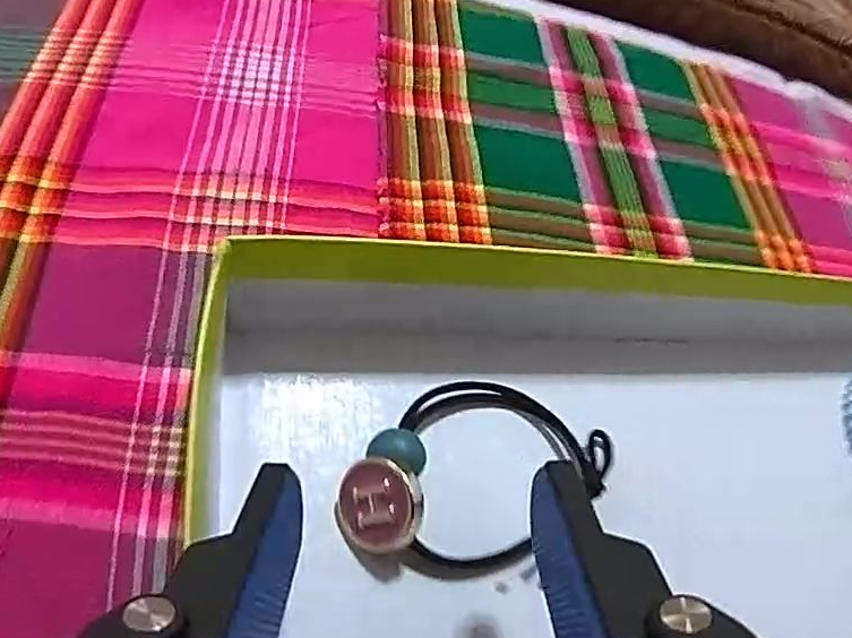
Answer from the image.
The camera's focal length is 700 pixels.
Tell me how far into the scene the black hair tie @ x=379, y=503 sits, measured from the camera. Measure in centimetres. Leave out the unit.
14.3

